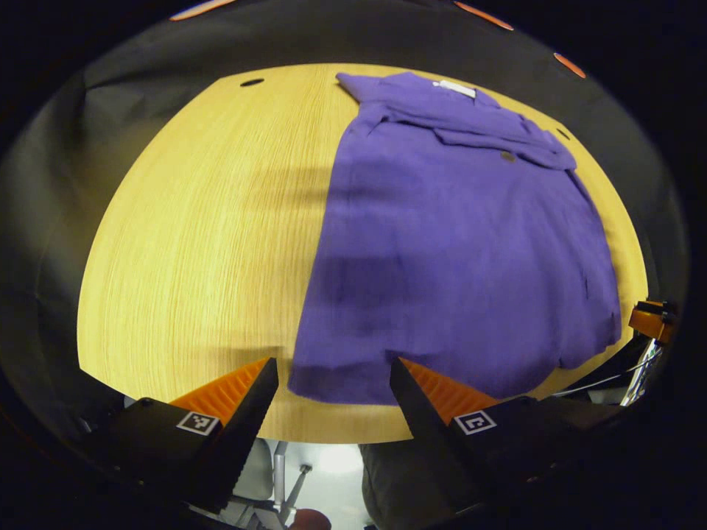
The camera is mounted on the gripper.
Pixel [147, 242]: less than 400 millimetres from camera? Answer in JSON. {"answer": true}
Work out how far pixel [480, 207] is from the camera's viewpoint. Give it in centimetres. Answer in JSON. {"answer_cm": 22.2}
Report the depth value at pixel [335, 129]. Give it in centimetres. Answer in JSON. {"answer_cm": 27.3}
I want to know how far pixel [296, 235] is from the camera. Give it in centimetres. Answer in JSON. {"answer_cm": 21.0}
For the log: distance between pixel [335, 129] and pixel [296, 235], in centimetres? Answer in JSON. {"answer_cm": 19.2}
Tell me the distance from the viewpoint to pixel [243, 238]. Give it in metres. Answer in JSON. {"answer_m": 0.207}
